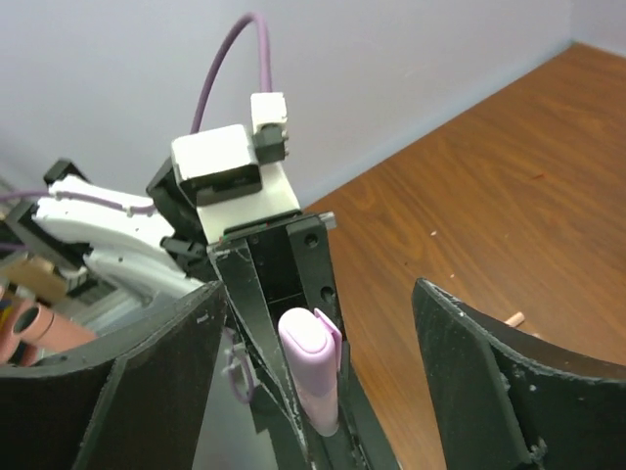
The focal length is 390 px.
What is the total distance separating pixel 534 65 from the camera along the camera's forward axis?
0.79 m

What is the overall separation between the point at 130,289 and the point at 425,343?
0.78m

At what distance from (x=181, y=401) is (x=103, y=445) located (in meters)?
0.04

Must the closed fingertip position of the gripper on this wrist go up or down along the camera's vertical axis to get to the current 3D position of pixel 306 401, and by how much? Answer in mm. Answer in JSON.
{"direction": "down", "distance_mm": 54}

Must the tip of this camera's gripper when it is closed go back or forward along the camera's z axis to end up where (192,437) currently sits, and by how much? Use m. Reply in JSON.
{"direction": "back", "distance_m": 0.037}

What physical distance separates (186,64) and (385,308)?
0.48 metres

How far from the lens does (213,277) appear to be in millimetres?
343

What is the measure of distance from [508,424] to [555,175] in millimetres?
648

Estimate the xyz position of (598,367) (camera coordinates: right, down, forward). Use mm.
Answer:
(50, 23, 68)

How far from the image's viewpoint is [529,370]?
0.217ft

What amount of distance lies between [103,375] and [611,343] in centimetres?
54.1

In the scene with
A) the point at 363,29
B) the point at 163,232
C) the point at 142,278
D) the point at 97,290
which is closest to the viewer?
the point at 163,232

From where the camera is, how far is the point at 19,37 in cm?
49.7

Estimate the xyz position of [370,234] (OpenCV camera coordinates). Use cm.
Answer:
(8.7, -1.2, 68.4)

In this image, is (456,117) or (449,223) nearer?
(449,223)

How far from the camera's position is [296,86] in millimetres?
669

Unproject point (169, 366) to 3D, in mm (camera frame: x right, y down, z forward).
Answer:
(-38, 31, 95)

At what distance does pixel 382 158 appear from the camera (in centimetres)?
79.6

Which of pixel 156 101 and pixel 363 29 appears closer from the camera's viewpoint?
pixel 156 101

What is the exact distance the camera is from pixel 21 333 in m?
0.67

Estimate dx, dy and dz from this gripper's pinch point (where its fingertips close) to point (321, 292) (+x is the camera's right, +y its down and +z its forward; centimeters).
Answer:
(0.2, 1.2, 7.5)

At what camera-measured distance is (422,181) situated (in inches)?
27.97

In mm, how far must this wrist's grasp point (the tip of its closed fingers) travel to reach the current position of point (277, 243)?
85

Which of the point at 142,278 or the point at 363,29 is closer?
the point at 142,278

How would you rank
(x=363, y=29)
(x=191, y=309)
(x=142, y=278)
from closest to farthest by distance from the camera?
(x=191, y=309) → (x=142, y=278) → (x=363, y=29)

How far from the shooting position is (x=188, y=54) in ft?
1.90

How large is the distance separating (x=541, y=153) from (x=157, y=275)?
2.057 feet
